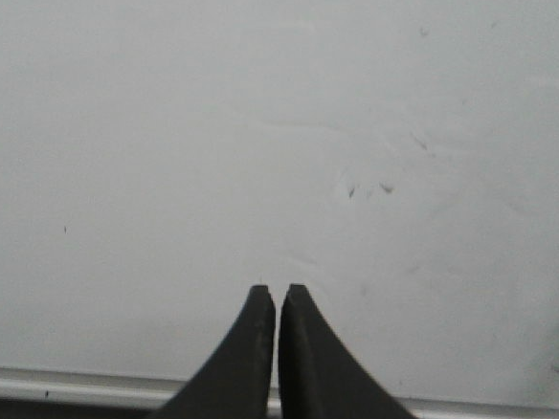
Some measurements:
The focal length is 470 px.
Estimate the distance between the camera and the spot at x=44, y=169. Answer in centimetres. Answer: 24.2
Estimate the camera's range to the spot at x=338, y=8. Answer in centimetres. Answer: 21.5
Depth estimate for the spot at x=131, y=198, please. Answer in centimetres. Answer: 24.7
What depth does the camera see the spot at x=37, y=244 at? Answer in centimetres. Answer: 25.6
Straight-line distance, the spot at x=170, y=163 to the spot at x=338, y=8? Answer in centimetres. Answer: 11.1
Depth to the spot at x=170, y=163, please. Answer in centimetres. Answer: 24.1
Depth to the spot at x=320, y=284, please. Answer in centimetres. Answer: 26.2
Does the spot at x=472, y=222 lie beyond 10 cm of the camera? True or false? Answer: true
